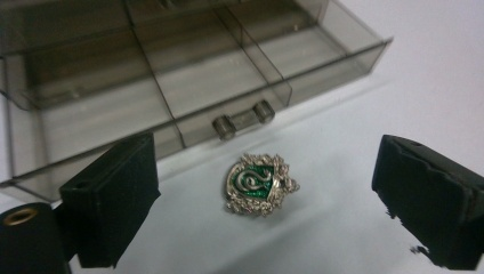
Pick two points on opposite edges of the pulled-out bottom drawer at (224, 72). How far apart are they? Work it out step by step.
Actual size ≈ 24.8 cm
Endpoints: (9, 133), (370, 31)
Size in the image = √((370 - 9)² + (133 - 31)²) = 375 px
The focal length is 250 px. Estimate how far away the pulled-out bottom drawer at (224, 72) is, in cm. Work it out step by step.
Distance from the camera = focal length · actual size / size in the image = 250 · 24.8 / 375 = 16.5 cm
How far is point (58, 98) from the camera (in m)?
0.166
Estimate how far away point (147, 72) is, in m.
0.181
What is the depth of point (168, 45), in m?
0.194
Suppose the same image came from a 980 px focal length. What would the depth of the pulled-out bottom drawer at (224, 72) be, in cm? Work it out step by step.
Distance from the camera = focal length · actual size / size in the image = 980 · 24.8 / 375 = 64.8 cm
